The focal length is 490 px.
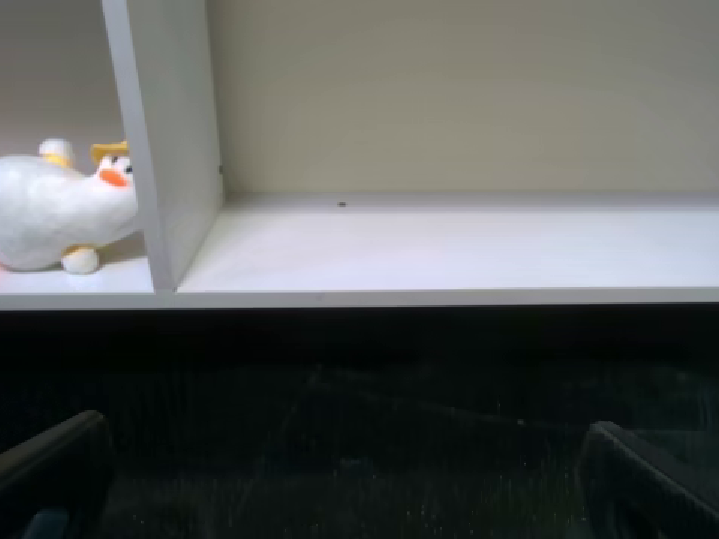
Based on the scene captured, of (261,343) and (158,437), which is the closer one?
(158,437)

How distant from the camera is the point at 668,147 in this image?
471 millimetres

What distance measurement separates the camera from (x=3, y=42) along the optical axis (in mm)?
390

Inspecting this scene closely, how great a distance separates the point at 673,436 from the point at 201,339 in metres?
0.36

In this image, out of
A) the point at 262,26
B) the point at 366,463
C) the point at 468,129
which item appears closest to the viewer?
the point at 366,463

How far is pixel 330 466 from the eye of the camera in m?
0.30

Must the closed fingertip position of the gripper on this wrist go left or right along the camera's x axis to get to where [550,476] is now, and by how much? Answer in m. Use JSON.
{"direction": "right", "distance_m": 0.118}

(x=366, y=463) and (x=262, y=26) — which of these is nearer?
(x=366, y=463)

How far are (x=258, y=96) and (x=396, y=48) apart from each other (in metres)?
0.13

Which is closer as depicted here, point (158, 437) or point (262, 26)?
point (158, 437)

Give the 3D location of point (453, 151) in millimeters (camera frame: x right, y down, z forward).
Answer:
(88, -111, 467)

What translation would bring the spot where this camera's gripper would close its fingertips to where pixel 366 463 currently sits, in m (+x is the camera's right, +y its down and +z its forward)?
(0.006, 0.090, 0.207)

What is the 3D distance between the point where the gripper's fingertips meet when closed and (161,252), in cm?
24.7

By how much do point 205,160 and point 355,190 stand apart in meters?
0.15

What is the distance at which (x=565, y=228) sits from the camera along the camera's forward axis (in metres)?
0.41

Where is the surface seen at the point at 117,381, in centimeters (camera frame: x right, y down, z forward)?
(-18.7, 8.6, 37.2)

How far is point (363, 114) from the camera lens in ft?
1.47

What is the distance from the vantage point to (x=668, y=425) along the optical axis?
0.34 meters

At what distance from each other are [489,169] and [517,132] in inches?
1.64

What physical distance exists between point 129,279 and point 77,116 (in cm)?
18.8

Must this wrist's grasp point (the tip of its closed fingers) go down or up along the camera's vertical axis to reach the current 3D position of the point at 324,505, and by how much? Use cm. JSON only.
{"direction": "down", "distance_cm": 10.4}

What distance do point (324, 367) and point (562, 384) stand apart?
18.2 centimetres

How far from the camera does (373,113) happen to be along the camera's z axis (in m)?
0.45

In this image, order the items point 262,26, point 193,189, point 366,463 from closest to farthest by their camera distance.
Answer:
point 366,463
point 193,189
point 262,26

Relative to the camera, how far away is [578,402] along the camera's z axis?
0.35 metres

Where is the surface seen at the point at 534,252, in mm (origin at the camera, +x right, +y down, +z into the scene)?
(131, -13, 373)

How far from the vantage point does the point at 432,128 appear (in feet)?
1.50
